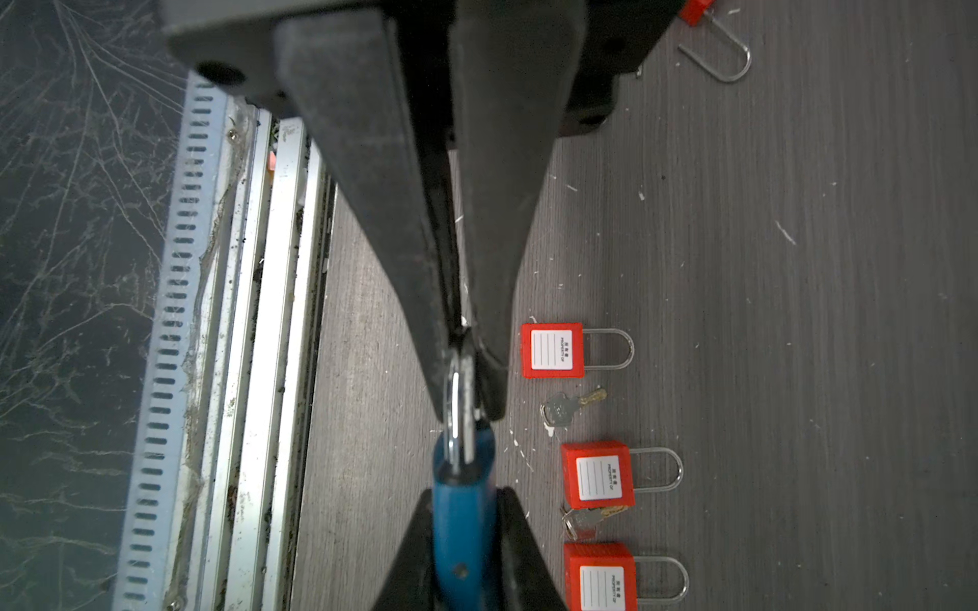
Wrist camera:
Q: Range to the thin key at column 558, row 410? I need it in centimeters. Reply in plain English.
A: From the lens, the thin key at column 558, row 410 is about 26.9 centimetres away.
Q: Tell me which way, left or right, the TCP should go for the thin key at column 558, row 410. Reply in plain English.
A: Measured against the claw, the thin key at column 558, row 410 lies right.
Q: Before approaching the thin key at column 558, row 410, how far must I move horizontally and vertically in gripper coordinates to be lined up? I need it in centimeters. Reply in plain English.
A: The alignment correction needed for the thin key at column 558, row 410 in the end effector's frame is 7.3 centimetres to the right and 10.1 centimetres down.
